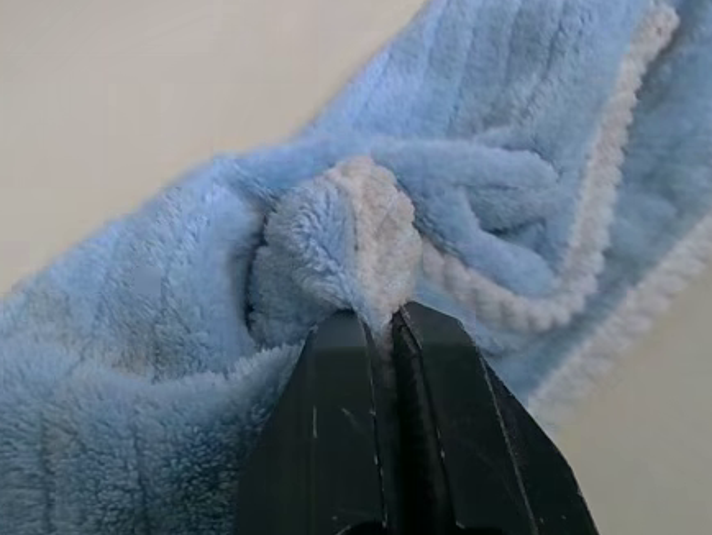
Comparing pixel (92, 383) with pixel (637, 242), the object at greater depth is pixel (637, 242).
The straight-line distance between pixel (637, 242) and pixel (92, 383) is 10 centimetres.
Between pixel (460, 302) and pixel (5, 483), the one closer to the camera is pixel (5, 483).
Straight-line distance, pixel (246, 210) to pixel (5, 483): 5 centimetres.
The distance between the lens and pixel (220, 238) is 10 centimetres.
